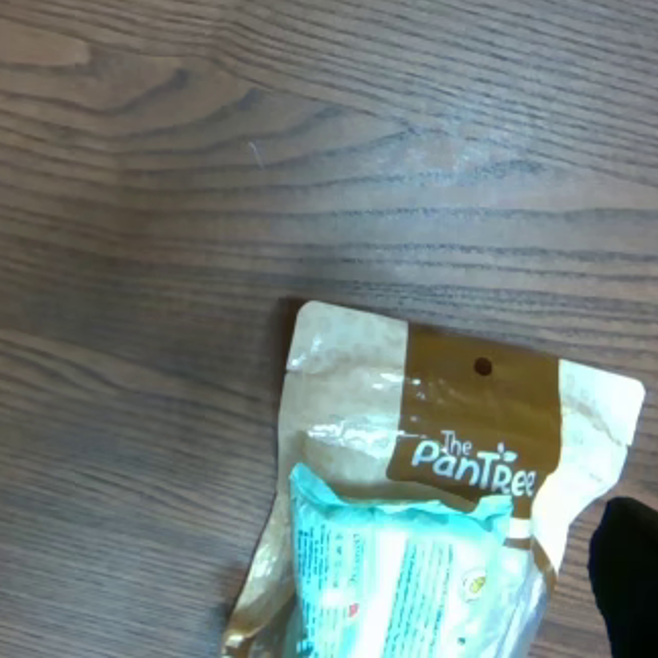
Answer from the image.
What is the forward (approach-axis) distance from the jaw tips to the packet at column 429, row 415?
About 5.0 in, forward only.
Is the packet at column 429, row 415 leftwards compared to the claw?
no
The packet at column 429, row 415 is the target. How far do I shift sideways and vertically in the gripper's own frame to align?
You'd move 2.3 in right and 3.0 in down.
